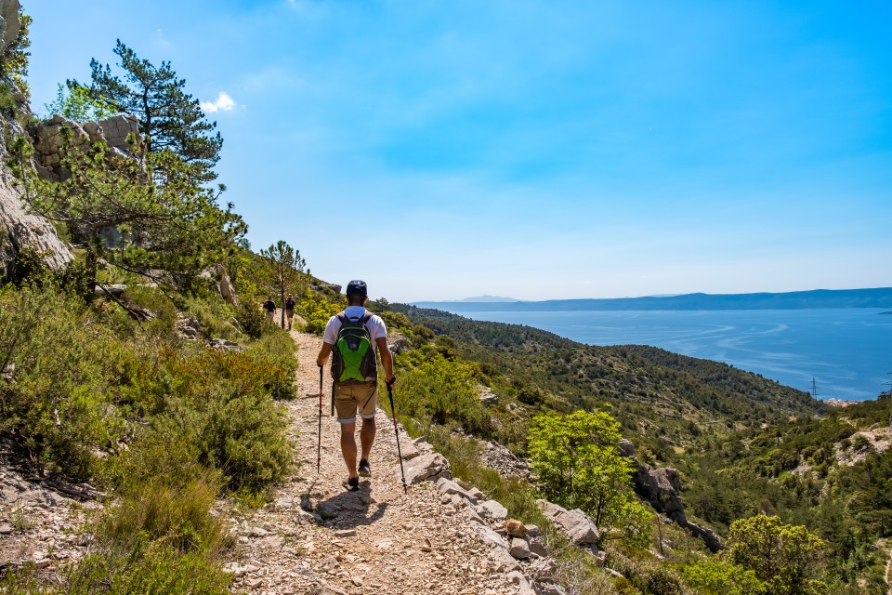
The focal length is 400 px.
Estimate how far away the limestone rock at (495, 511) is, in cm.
477.3
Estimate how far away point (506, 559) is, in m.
3.660
